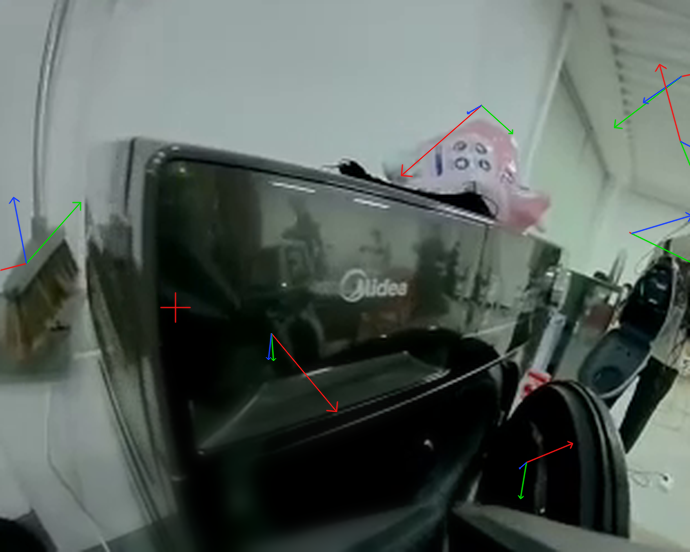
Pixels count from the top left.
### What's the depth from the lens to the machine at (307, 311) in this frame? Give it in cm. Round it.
16

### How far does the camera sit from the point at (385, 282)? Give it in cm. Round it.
19

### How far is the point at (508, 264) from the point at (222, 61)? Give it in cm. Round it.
80

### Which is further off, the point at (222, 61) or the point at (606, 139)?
point at (606, 139)

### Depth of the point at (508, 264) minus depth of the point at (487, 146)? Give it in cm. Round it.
-23

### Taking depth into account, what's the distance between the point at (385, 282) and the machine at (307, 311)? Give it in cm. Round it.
5

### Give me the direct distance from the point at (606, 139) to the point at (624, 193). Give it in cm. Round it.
167

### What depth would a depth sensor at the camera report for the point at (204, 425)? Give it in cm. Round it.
14

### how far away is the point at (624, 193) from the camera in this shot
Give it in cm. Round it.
415

